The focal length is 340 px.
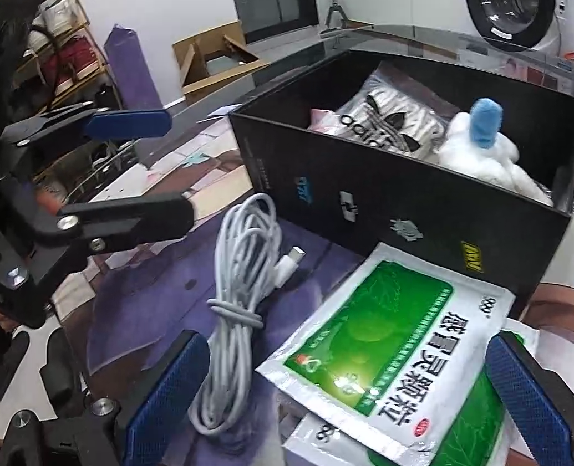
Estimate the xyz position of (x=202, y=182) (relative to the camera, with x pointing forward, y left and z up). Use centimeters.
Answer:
(28.1, 7.2, 4.2)

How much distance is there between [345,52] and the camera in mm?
230

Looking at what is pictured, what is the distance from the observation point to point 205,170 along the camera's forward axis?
0.967 feet

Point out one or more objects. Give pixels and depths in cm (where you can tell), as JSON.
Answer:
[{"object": "black box", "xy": [387, 196], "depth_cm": 14.3}, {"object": "bagged striped cloth", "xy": [395, 118], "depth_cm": 19.1}, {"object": "coiled white cable", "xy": [237, 318]}]

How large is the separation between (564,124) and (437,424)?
18.8 centimetres

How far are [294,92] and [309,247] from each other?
102mm

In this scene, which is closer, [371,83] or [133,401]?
[133,401]

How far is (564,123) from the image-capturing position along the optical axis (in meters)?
0.148

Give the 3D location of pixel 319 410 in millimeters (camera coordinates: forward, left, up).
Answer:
(104, -9, -60)

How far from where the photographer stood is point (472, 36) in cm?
47.7

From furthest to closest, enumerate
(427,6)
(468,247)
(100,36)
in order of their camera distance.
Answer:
(427,6), (100,36), (468,247)

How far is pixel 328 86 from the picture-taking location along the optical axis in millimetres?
229

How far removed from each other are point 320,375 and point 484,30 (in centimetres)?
152.6

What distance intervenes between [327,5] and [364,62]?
236.6cm

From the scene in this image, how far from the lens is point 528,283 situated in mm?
111

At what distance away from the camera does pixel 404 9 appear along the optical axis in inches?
62.27

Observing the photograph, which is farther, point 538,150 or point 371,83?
point 371,83

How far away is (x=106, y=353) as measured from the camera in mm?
183
